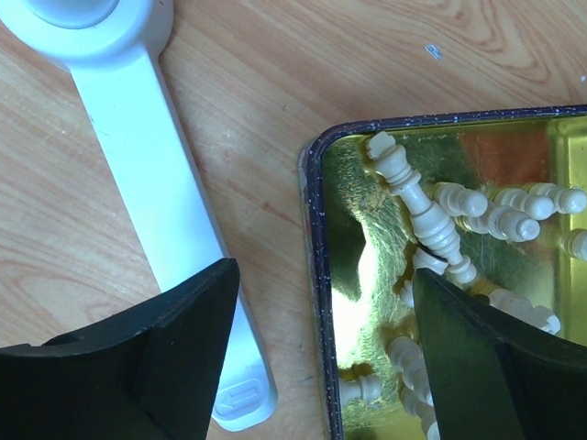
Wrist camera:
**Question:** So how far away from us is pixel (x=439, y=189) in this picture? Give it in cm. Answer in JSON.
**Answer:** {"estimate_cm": 18.3}

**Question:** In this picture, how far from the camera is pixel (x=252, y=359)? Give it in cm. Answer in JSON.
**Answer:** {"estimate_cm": 17.4}

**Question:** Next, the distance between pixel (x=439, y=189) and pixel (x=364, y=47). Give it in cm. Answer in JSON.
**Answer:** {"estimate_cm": 7.5}

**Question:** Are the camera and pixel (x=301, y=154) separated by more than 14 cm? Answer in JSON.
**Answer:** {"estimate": true}

